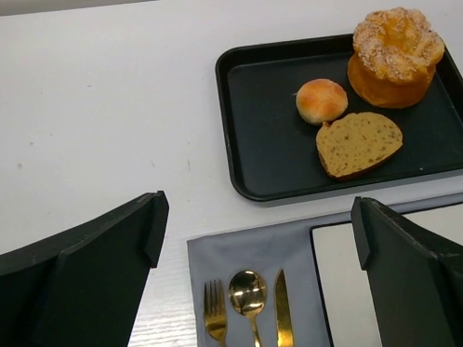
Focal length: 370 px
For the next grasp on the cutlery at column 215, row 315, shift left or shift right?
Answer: left
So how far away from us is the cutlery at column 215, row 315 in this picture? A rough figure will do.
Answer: 376 millimeters
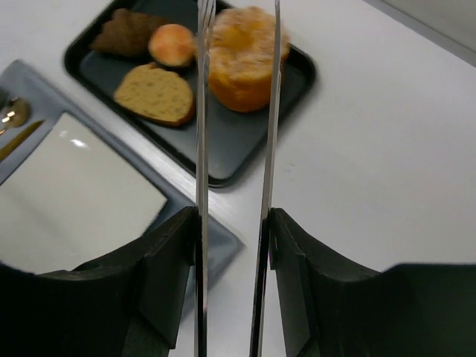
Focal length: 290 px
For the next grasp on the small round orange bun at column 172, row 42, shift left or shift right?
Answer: left
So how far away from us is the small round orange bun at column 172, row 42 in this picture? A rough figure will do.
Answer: 418 millimeters
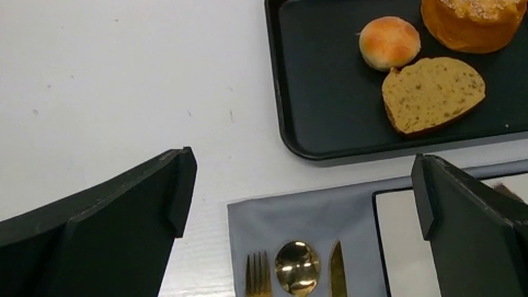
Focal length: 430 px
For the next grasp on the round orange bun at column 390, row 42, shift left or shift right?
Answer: right
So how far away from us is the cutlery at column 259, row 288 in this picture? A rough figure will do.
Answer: 377 millimeters
